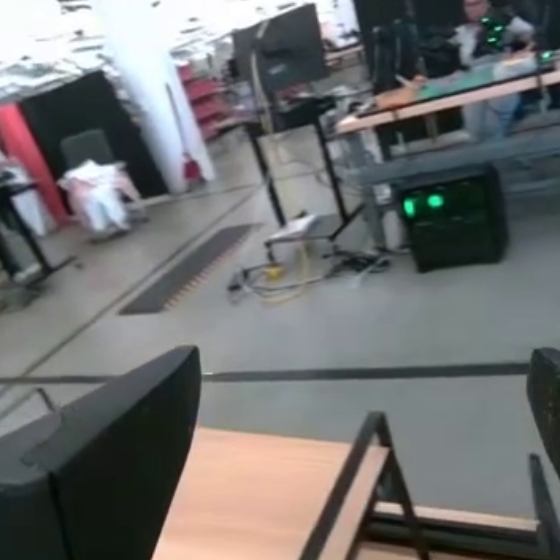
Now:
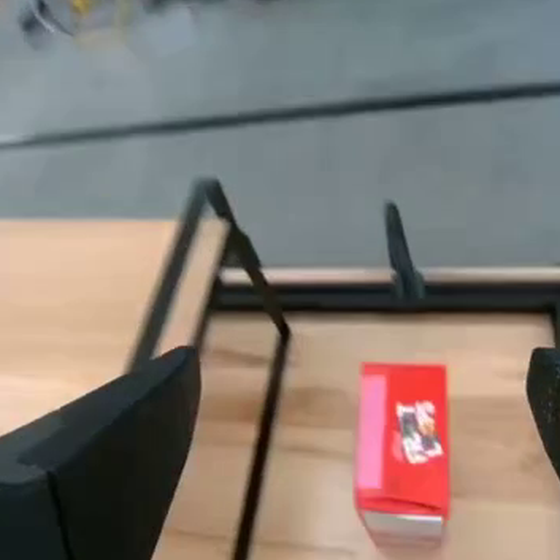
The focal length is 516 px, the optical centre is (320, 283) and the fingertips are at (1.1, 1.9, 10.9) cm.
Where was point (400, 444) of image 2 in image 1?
out of view
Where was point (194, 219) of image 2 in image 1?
[365, 443]
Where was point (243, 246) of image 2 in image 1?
[399, 472]
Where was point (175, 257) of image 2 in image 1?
[347, 471]
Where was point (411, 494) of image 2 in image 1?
out of view
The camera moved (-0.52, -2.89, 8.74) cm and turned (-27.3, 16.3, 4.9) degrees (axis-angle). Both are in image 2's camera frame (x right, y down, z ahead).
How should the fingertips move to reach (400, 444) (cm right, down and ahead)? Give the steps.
Match in image 1: out of view, so can't triangulate
Estimated depth ≈ 24.2 cm
Right of the camera = (x - centre x) × depth / focal length = (400 - 320) × 24.2 / 516 = 3.8 cm
Down from the camera = (y - centre y) × depth / focal length = (444 - 283) × 24.2 / 516 = 7.6 cm
Offset = (right, down, depth) - fingertips = (3.8, 7.6, 24.2) - (1.1, 1.9, 10.9) = (2.7, 5.7, 13.3) cm
Is that point where the fingertips would close? no
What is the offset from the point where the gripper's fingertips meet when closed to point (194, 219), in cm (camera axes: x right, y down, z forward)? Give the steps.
Match in image 1: (365, 443)
Lens distortion: small
Corrected for the turn = (365, 443) rotated by (27.3, -16.3, -4.9) degrees = (218, 193)
Parallax in y = 193 - 219 = -26 px
Pixels from centre = 193 - 283 = -90 px
Depth = (focal length × move down - pixels from centre × move ahead) / parallax = (516 × (-2.89) - (-90) × 8.74) / (-26) = (-1491.24 - (-786.6)) / (-26) = -704.64 / (-26) = 27.1 cm
Right of the camera = (x - centre x) × depth / focal length = (194 - 320) × 27.1 / 516 = -6.6 cm
Down from the camera = (y - centre y) × depth / focal length = (219 - 283) × 27.1 / 516 = -3.4 cm
Offset = (right, down, depth) - fingertips = (-6.6, -3.4, 27.1) - (1.1, 1.9, 10.9) = (-7.7, -5.3, 16.2) cm
Is that point where the fingertips would close? no
